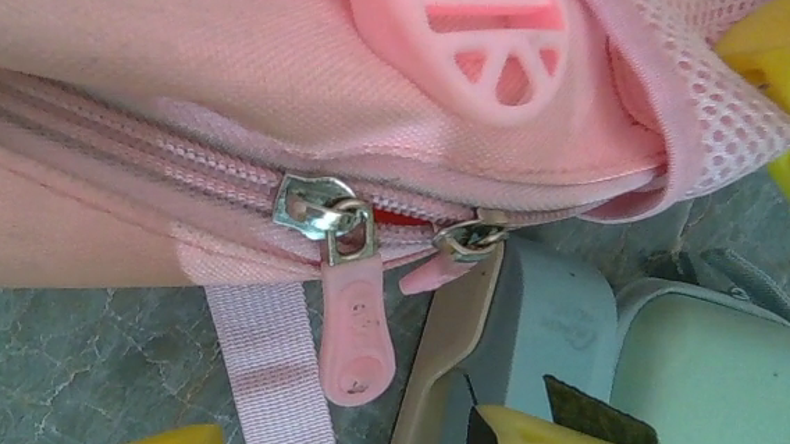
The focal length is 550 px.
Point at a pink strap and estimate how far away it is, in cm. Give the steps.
Location: (276, 429)
Edge pixels: (242, 433), (328, 414)
Size in the image = sqrt((328 - 242)^2 + (433 - 414)^2) = 88 px
True size ≈ 2.8 cm
Distance = focal length * true size / size in the image = 550 * 2.8 / 88 = 17.5 cm
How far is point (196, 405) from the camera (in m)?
0.170
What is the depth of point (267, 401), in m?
0.173
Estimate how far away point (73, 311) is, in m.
0.163
